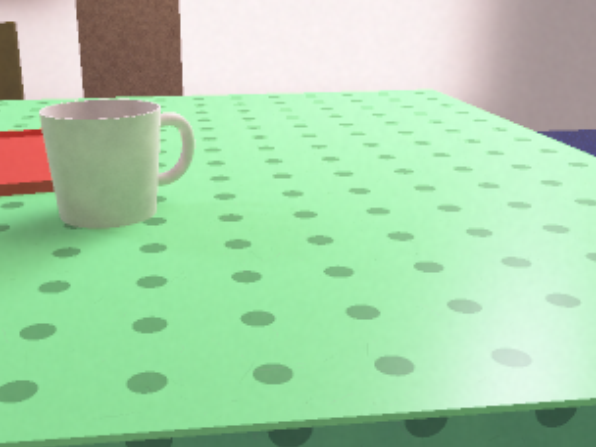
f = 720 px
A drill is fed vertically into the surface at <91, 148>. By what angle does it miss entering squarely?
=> 85°
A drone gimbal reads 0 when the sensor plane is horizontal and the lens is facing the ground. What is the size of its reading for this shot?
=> 71°
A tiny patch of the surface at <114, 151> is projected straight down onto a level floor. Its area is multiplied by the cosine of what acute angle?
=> 85°
